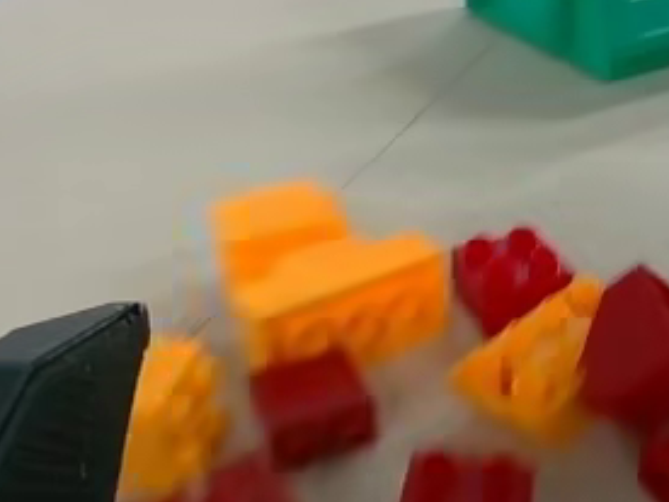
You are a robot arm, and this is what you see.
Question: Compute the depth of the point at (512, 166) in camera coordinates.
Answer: 39.9 cm

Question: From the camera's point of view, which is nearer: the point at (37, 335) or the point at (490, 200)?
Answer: the point at (37, 335)

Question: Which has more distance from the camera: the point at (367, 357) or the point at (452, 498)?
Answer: the point at (367, 357)

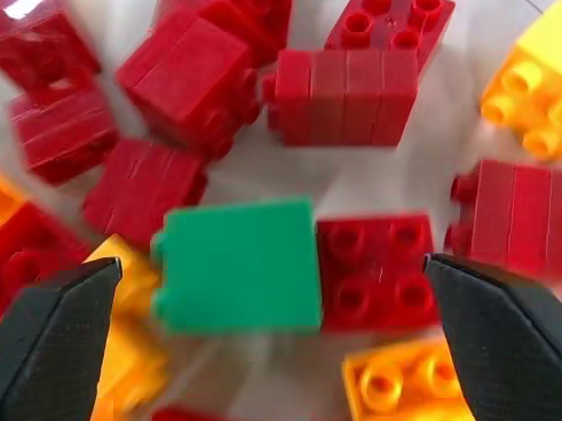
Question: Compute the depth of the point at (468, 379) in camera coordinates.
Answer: 8.6 cm

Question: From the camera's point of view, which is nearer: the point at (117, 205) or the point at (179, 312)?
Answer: the point at (179, 312)

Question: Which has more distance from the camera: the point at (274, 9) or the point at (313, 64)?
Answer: the point at (274, 9)

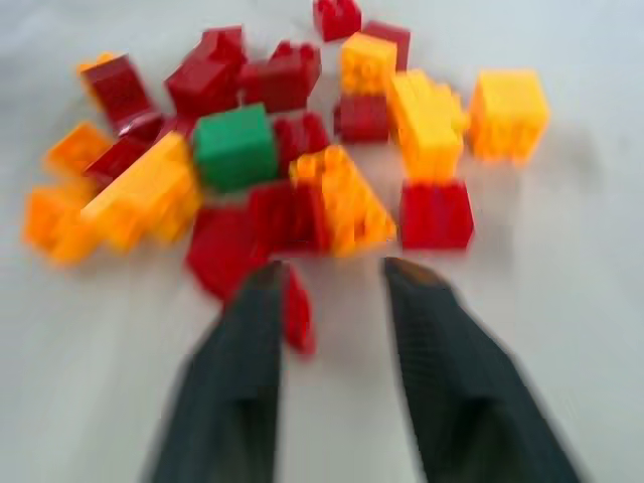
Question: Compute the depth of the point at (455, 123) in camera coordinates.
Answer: 18.6 cm

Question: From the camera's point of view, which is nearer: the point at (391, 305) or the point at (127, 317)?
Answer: the point at (391, 305)

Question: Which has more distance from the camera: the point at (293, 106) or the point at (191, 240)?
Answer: the point at (293, 106)

